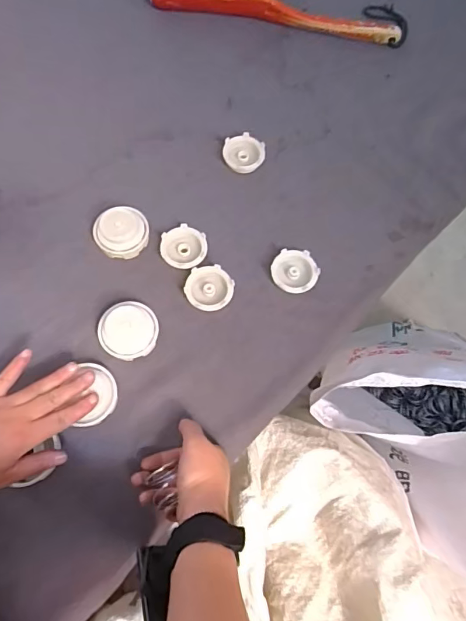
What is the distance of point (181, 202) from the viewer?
1.781ft

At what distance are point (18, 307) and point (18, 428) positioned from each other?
16.0 cm

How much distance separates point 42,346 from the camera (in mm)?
464

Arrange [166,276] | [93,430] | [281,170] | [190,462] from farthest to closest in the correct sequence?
[281,170] → [166,276] → [93,430] → [190,462]

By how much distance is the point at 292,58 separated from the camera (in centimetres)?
62.6

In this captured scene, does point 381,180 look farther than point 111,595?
Yes

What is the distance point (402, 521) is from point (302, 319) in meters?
0.255

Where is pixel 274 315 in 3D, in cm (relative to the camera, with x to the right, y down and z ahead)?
(4.7, 0.6, 49.1)

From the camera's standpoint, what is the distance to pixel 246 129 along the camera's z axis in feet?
1.927

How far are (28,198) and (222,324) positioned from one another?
0.286 meters

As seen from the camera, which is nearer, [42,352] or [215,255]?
[42,352]

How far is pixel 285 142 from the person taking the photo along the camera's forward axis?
58.8cm

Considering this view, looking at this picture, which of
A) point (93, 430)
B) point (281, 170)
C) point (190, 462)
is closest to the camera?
point (190, 462)

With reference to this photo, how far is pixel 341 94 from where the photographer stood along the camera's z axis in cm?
61.8

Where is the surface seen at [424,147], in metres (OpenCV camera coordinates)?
(0.261, -0.222, 0.599)

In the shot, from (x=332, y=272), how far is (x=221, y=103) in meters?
0.290

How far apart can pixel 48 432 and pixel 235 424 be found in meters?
0.176

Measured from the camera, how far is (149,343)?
460mm

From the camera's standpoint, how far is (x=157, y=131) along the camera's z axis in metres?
0.591

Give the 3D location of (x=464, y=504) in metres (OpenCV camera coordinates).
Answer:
(0.303, 0.254, 0.576)

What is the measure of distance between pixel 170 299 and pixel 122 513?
21.9 centimetres

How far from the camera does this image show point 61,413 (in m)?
0.402
